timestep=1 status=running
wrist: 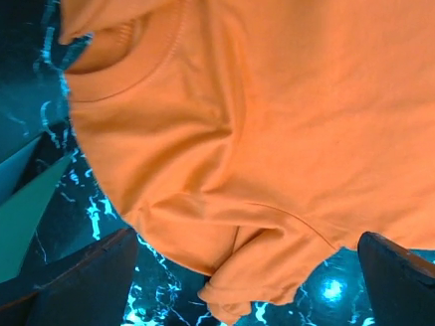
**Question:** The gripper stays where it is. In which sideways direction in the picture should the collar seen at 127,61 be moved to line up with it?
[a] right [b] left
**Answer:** a

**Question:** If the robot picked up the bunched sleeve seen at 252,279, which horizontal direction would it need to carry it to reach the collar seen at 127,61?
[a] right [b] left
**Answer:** b

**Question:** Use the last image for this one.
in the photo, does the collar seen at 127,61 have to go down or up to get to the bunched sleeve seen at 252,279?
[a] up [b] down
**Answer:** b

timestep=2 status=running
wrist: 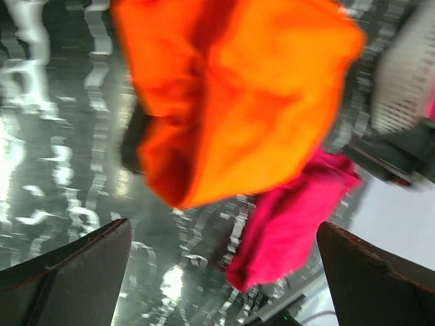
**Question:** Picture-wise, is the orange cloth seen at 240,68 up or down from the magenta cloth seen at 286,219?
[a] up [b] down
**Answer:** a

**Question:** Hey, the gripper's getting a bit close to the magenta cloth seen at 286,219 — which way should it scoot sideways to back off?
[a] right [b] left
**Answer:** b

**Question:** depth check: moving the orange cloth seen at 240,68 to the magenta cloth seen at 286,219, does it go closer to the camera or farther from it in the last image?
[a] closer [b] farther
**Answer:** b

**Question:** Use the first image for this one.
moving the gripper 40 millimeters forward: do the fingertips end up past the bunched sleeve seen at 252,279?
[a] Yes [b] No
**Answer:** b

